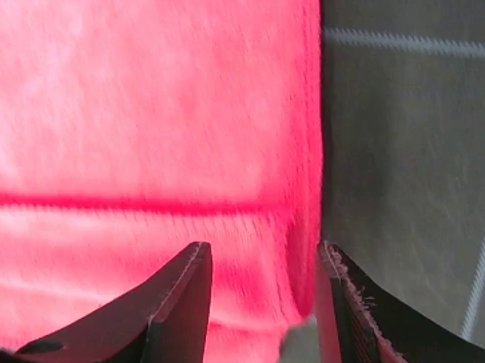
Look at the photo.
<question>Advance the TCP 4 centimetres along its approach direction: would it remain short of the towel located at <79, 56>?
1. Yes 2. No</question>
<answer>1.</answer>
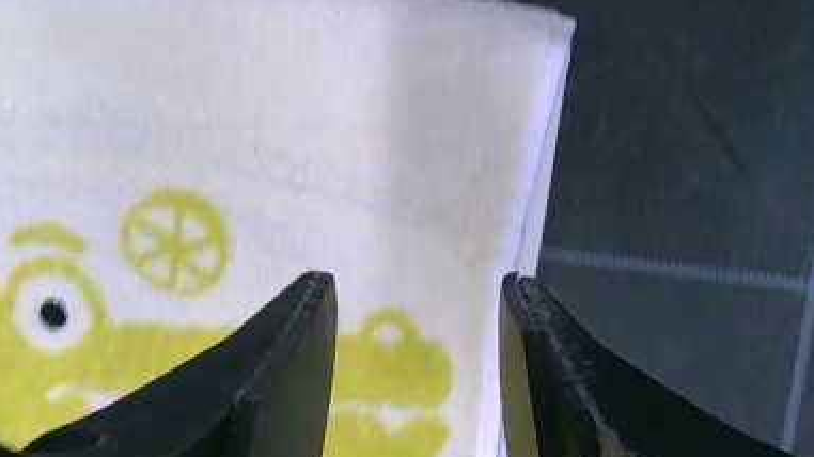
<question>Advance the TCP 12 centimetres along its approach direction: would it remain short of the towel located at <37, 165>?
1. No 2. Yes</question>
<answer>1.</answer>
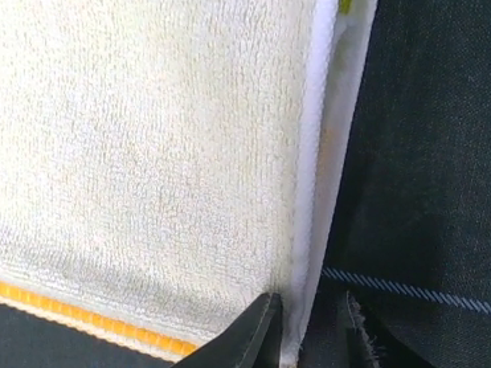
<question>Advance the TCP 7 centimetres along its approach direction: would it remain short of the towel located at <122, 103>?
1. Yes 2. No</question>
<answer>2.</answer>
